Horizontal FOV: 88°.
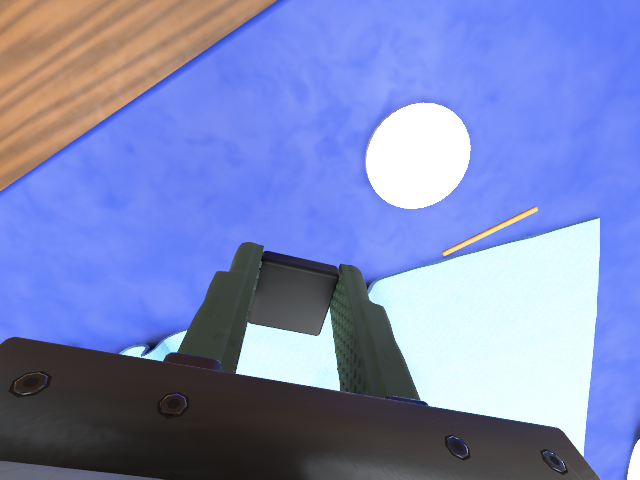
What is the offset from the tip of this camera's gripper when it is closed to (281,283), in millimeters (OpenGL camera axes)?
(-6, -4, 10)

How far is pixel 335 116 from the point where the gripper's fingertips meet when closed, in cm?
20.2

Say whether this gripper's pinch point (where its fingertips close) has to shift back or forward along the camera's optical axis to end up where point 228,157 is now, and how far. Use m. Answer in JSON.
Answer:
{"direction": "forward", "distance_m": 0.165}

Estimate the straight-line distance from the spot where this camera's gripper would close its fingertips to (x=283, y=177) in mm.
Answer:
193

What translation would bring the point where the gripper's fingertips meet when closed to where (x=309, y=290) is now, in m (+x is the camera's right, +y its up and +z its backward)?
(0.006, -0.007, 0.007)

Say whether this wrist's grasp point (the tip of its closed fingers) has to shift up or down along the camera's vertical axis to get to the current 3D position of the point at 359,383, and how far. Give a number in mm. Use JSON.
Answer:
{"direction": "down", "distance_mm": 25}

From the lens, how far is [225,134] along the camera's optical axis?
1.009 ft

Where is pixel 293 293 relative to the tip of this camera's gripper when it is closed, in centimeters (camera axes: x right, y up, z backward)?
(-0.1, -0.8, 0.7)

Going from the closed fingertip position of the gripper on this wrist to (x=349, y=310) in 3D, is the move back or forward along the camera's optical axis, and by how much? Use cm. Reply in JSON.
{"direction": "back", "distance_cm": 3.3}

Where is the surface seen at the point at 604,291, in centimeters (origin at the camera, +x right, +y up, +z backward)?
(34.5, -6.2, -40.0)

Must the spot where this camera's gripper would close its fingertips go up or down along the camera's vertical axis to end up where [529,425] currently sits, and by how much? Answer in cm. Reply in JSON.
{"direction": "down", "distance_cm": 2.5}

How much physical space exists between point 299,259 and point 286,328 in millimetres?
34

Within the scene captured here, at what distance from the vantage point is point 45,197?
12.79 inches

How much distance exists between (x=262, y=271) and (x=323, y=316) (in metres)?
0.036

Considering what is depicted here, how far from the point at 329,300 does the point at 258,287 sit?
32 mm

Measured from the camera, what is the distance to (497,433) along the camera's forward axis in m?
0.066

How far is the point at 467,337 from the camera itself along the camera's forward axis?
41.6 centimetres

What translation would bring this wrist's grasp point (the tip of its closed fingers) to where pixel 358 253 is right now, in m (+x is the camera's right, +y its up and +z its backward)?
(0.053, 0.000, -0.213)

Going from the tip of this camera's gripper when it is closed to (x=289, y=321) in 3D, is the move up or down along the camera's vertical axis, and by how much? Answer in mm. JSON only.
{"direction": "down", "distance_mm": 22}

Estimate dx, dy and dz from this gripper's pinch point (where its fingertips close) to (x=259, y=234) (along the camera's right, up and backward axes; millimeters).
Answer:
(-54, 21, -199)
